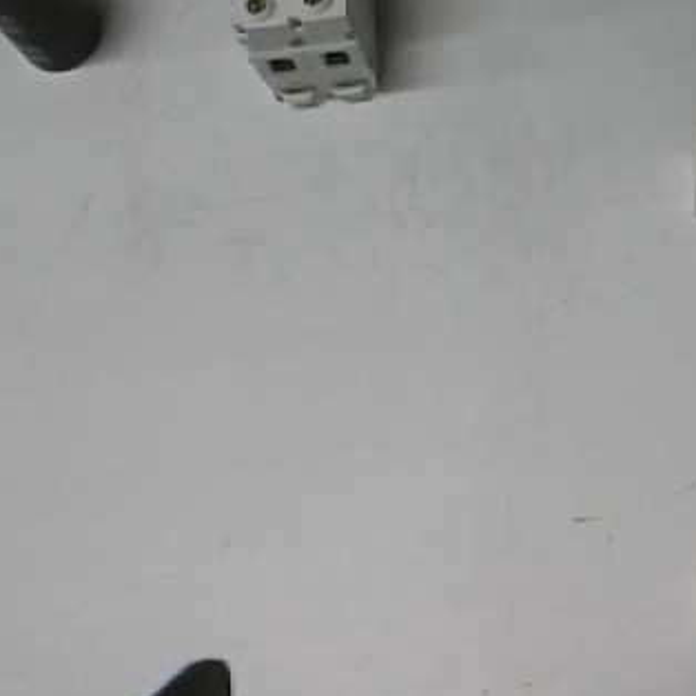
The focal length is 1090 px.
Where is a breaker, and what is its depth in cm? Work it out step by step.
Location: (304, 16)
Edge pixels: (233, 18), (372, 12)
Size in the image = √((372 − 233)² + (18 − 12)²) = 139 px
Actual size ≈ 4.5 cm
Distance from the camera = focal length × actual size ÷ size in the image = 1090 × 4.5 ÷ 139 = 35.3 cm
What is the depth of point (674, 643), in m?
0.307
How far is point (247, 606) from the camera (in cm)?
32.6
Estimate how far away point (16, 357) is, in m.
0.358
